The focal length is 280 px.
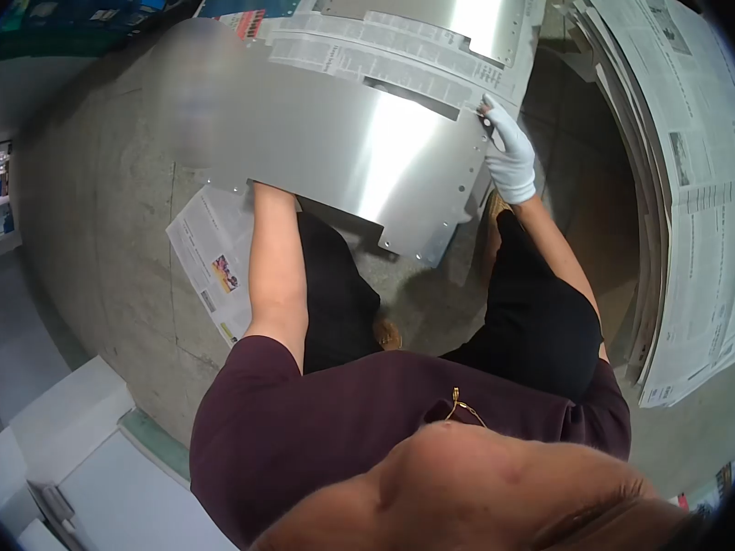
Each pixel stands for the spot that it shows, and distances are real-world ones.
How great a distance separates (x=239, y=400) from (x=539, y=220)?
0.423m

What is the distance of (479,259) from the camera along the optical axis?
622 mm

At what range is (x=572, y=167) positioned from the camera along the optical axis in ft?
1.681

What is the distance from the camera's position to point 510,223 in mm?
393

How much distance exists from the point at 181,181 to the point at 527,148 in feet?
3.256

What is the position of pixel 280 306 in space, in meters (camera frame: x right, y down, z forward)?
(-0.115, 0.042, 0.364)

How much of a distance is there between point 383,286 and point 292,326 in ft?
1.299

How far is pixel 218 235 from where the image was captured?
2.638ft

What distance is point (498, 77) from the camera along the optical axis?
0.405m

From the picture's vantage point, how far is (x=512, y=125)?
308 mm

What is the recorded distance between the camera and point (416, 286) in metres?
0.704

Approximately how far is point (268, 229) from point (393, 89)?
13.74 inches

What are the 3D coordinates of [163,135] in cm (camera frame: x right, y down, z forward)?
(-77.3, -53.5, 77.4)

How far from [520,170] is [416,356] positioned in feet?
0.924

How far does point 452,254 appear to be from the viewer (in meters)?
0.652

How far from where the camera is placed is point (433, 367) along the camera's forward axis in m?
0.244

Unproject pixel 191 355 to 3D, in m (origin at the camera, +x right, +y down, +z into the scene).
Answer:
(-0.774, 0.360, 1.039)
